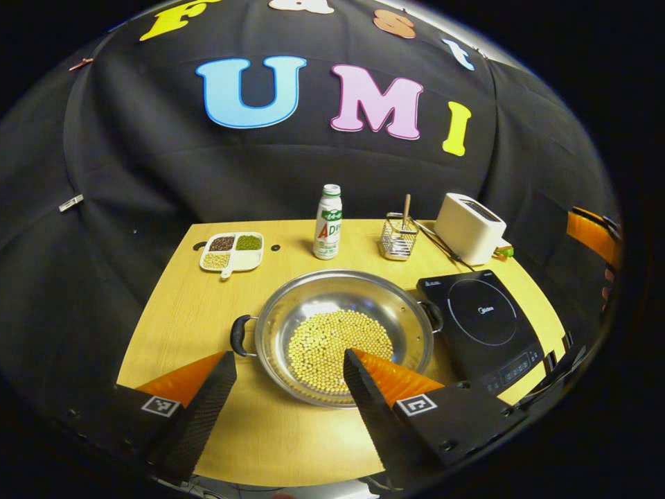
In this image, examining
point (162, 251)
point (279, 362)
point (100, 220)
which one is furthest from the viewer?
point (162, 251)

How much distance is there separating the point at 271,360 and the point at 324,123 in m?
0.710

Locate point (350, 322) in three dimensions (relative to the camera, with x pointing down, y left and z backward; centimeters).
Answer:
(15.2, -3.8, -39.2)

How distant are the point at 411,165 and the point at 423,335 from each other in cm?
71.5

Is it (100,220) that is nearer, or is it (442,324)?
(442,324)

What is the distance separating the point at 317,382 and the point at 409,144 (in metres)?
0.854

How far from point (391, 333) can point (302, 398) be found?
21.1cm

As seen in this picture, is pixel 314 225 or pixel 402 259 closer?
pixel 402 259

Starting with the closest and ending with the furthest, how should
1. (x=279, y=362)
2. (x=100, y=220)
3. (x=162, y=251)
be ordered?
(x=279, y=362) < (x=100, y=220) < (x=162, y=251)

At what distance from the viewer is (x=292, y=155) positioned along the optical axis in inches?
24.94

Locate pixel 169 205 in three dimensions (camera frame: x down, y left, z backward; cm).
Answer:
(-16.8, 51.4, -55.8)

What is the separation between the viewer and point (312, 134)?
609 mm

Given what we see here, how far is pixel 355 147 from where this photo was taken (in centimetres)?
68.0

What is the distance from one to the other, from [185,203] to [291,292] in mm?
512

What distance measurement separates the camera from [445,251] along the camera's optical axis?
65.3 centimetres

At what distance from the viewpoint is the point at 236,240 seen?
0.542 metres

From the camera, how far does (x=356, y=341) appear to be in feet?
1.169

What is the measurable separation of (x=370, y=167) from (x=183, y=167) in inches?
24.46

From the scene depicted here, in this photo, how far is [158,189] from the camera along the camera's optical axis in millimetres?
509

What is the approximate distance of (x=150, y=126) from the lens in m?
0.375

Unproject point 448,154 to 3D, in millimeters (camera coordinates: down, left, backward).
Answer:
(-447, -520, -778)

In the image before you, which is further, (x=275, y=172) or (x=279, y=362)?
(x=275, y=172)

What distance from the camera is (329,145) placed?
0.652 m
